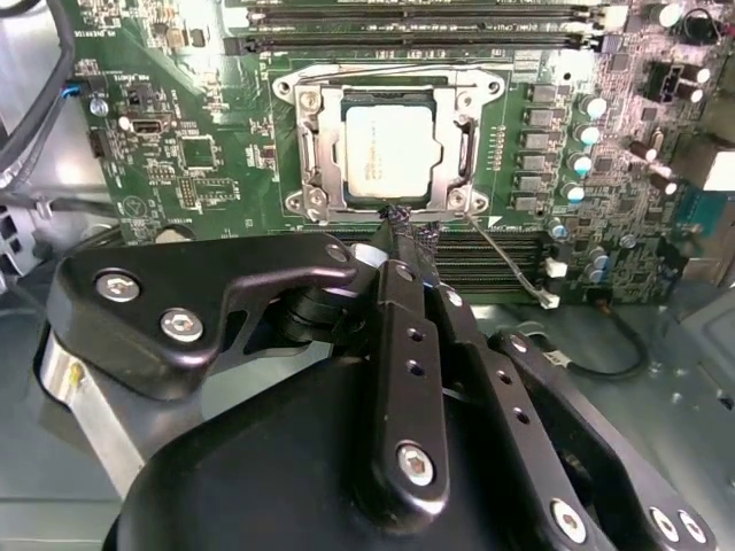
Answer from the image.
What is the distance between the camera and the socket at x=337, y=173? I need it in centimeters. Leave out the unit. 21.7
Compute the depth of the green board at x=194, y=149 in camera coordinates. I need it in centimeters. Leave out the unit. 22.1
How far from the socket at x=337, y=173 is the cpu at x=388, y=154? I need it in centimeters. Leave out the unit. 2.6
What's the distance from my viewpoint to the cpu at x=388, y=154? I need it in centimeters. Leave out the unit. 21.1
